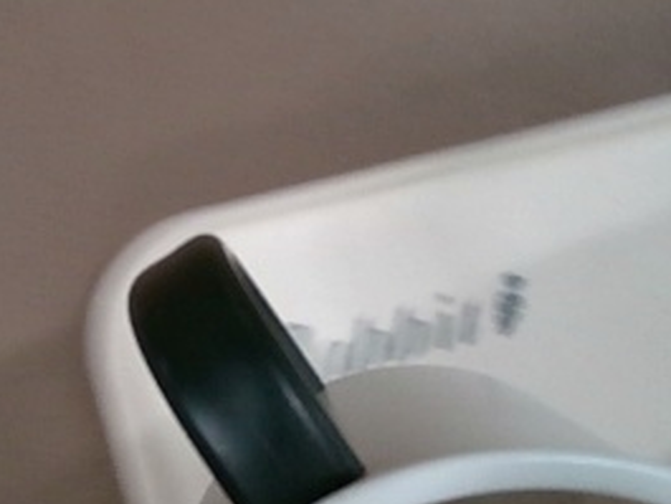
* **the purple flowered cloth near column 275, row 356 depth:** purple flowered cloth not found
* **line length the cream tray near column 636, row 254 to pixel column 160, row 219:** 0.129 metres
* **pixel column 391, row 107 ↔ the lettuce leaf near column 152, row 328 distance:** not in the image
